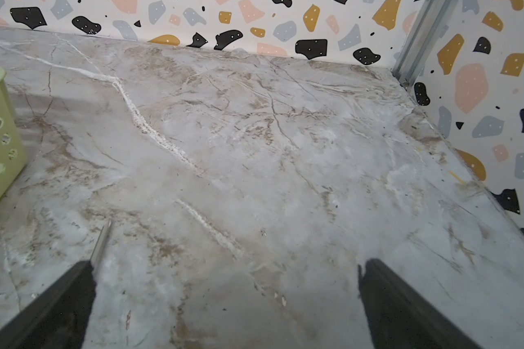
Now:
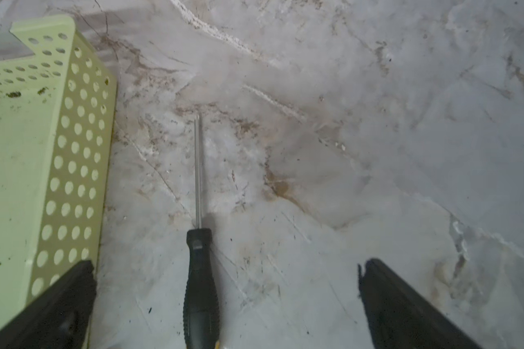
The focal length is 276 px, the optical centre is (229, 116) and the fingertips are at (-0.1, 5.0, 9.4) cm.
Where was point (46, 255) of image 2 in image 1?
out of view
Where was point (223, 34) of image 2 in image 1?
[170, 145]
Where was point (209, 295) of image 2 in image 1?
out of view
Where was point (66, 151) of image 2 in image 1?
out of view
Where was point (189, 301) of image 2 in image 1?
out of view
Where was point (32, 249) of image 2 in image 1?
out of view
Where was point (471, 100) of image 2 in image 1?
[423, 267]
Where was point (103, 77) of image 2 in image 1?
[10, 148]
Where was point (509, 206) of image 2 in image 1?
out of view
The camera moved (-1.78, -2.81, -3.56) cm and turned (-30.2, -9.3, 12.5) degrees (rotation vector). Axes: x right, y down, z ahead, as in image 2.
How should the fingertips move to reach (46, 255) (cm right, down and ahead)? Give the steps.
Match in image 1: out of view, so can't triangulate
Depth by eye ≈ 17.8 cm
Right of the camera ≈ -11.8 cm
Down from the camera ≈ 8.4 cm
From the fingertips = (right, down, depth) - fingertips = (-11.8, 8.4, 17.8) - (-0.1, 5.0, 9.4) = (-11.7, 3.4, 8.4) cm
Would the fingertips close on that exact spot? no
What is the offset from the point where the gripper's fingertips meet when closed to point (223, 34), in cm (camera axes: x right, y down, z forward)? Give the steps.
Match in image 1: (170, 145)
Lens distortion: small, but non-square pixels can throw off triangulation
Depth by eye ≈ 29.8 cm
Right of the camera ≈ -0.6 cm
Down from the camera ≈ -8.3 cm
From the fingertips = (right, down, depth) - fingertips = (-0.6, -8.3, 29.8) - (-0.1, 5.0, 9.4) = (-0.5, -13.3, 20.4) cm
Would the fingertips close on that exact spot? no
